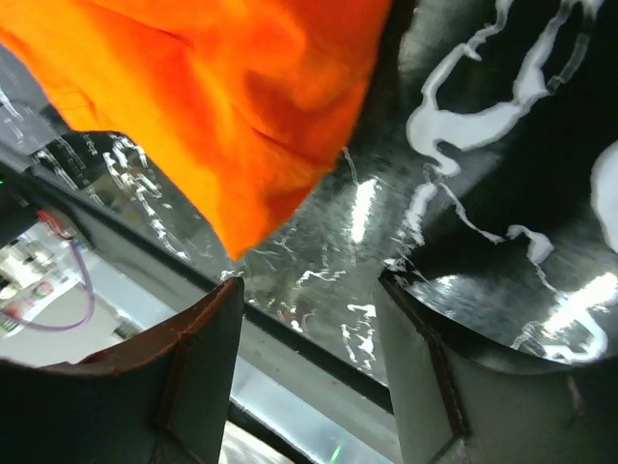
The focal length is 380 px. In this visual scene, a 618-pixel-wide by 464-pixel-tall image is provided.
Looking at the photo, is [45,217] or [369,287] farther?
[45,217]

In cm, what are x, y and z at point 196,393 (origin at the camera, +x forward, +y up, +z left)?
(9.0, -3.8, 2.8)

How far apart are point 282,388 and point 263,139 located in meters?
0.360

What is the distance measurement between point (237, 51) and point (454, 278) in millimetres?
93

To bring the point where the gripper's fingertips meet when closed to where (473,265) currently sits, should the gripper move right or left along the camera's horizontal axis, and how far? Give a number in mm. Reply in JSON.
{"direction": "right", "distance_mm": 51}

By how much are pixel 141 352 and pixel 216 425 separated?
4.4cm

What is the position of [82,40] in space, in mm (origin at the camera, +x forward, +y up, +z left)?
(118, 62, 73)

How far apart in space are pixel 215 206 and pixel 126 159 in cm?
13.7

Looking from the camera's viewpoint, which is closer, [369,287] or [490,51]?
[490,51]

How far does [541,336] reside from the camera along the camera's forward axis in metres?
0.119

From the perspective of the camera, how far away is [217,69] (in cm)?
8.5

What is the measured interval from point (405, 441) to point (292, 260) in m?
0.096

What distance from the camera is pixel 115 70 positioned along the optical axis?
109 mm

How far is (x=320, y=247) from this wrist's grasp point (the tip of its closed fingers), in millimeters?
18

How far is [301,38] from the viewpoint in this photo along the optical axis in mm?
68

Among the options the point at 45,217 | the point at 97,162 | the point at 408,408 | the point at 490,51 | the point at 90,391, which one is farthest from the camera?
the point at 45,217

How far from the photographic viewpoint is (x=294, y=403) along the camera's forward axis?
0.425m

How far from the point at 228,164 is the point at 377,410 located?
229 millimetres

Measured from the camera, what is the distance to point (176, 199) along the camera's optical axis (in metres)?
0.210

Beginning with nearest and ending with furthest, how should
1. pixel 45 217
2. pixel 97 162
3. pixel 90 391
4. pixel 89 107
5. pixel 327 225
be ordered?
1. pixel 90 391
2. pixel 327 225
3. pixel 89 107
4. pixel 97 162
5. pixel 45 217

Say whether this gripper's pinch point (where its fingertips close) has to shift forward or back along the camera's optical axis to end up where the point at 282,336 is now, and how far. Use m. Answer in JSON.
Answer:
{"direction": "forward", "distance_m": 0.136}

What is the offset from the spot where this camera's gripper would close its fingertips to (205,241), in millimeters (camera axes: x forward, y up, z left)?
(81, 16, 64)

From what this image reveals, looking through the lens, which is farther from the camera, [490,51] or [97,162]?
[97,162]

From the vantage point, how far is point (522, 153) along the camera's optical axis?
0.081 metres

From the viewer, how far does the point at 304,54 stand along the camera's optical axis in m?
0.071

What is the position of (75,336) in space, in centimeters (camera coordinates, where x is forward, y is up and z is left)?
(198.3, -53.3, 125.7)

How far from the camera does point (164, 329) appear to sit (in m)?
0.094
